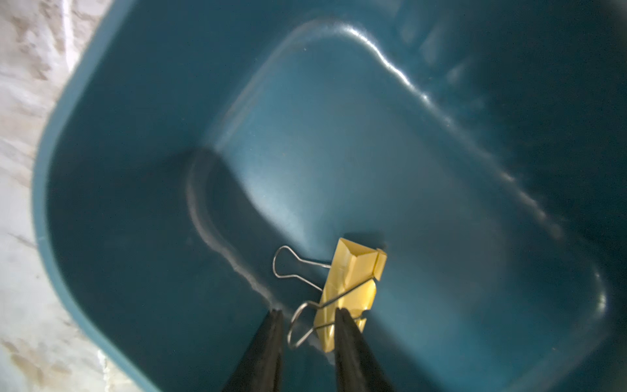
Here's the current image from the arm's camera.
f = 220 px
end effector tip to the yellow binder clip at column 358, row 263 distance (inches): 1.4
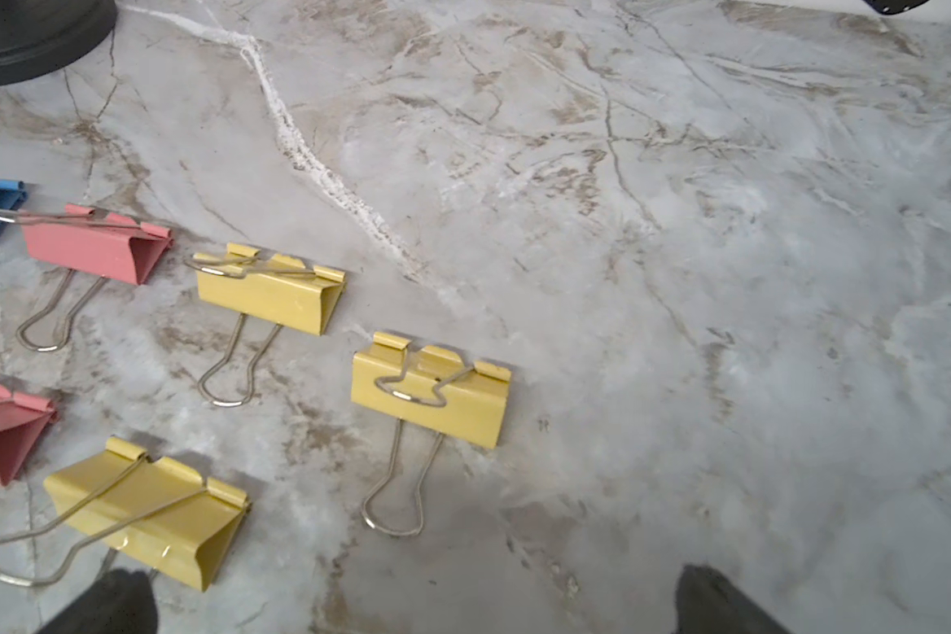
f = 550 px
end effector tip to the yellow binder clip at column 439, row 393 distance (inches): 3.2
